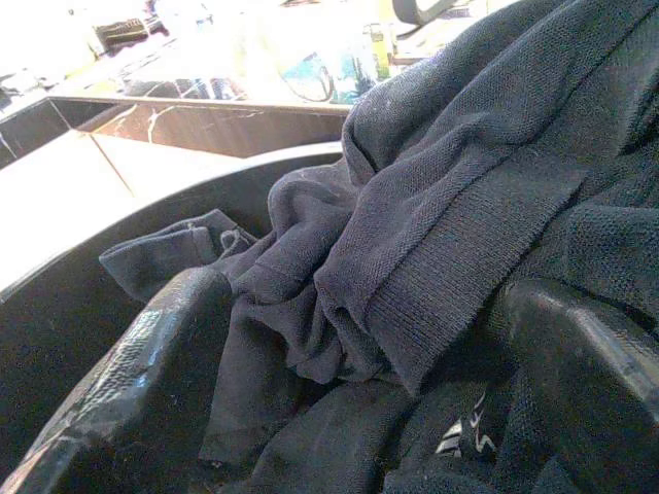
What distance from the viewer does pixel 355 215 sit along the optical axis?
136 millimetres

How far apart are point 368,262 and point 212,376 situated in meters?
0.053

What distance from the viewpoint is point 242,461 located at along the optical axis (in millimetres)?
213

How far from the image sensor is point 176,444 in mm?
68

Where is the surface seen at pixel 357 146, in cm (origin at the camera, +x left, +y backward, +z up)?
(-1.0, -17.6, 4.2)

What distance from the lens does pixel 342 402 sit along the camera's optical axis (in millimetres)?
186

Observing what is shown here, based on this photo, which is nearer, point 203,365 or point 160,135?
point 203,365

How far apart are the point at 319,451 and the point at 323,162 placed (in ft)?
0.446

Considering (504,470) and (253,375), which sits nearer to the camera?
(504,470)

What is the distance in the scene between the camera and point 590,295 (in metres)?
0.083

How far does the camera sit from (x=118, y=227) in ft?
0.787

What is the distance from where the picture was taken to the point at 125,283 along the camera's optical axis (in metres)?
0.236

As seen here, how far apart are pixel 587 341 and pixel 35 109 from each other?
1167mm

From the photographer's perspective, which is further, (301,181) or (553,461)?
(301,181)

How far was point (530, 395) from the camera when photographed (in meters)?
0.088

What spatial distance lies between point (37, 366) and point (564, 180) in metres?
0.264

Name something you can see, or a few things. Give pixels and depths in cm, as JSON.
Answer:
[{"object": "ribbed hem", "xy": [432, 278], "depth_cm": 10.7}]

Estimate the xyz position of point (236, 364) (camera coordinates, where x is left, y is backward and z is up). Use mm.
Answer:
(41, -180, -51)
